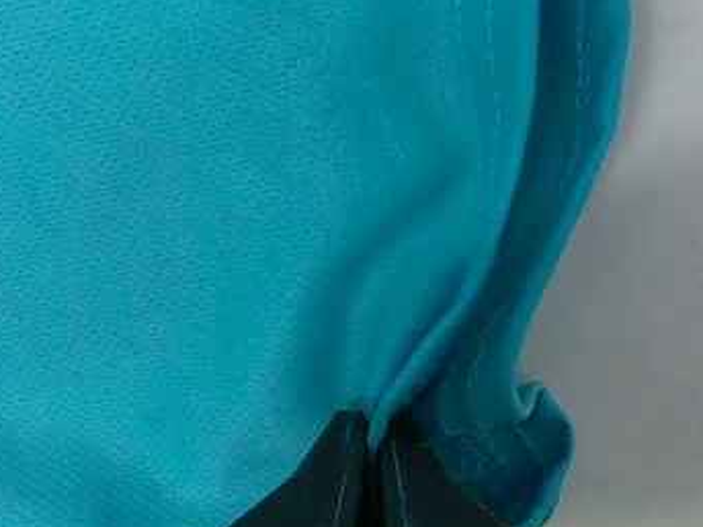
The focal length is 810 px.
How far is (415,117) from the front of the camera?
5.28 inches

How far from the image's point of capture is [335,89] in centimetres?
13.6

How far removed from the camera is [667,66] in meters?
0.128

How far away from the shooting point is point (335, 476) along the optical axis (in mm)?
107

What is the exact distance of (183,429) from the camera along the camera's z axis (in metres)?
0.152

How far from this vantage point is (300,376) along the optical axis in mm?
146

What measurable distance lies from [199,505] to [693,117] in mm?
113

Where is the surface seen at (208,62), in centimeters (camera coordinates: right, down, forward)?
(-2.4, -3.3, 13.7)

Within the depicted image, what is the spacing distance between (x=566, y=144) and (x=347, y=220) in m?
0.038

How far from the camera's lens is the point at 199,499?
0.506ft

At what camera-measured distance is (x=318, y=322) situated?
0.144 meters

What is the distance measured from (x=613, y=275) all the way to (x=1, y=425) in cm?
11.8

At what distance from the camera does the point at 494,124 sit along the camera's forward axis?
13.2cm

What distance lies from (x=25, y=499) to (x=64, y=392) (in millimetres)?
25

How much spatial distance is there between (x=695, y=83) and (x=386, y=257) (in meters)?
0.057

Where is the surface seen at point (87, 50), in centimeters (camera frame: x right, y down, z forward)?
(-4.4, -3.6, 13.9)

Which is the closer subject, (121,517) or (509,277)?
(509,277)

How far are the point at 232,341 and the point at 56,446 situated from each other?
0.042 metres

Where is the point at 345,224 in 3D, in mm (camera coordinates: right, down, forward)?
(-1, -7, 139)

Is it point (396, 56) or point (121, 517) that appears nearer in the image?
point (396, 56)
